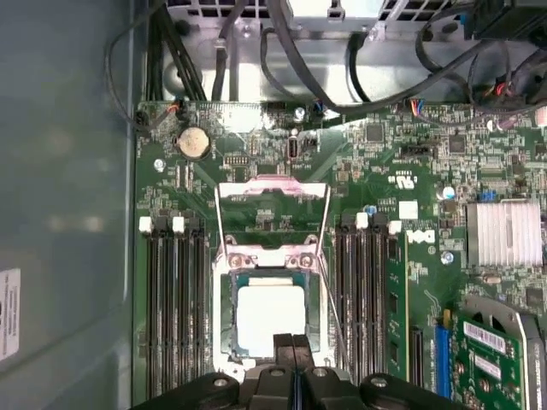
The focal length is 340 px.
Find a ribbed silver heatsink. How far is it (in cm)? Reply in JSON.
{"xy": [504, 231], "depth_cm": 22.3}
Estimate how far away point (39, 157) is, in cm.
13.1
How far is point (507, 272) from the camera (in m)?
0.23
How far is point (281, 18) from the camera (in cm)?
16.2
